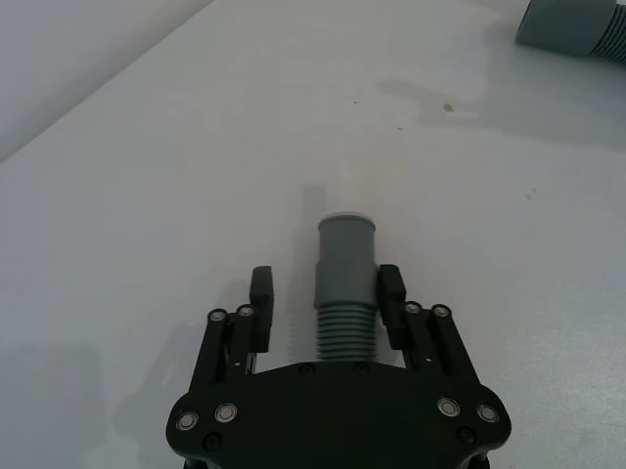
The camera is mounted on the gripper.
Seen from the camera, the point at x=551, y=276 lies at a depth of 6.9 in.
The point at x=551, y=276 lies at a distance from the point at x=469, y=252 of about 1.5 in.
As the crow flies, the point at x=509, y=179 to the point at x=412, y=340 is 4.5 in.
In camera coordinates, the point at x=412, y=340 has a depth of 5.3 in.
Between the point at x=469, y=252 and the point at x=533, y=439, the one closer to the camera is the point at x=533, y=439.
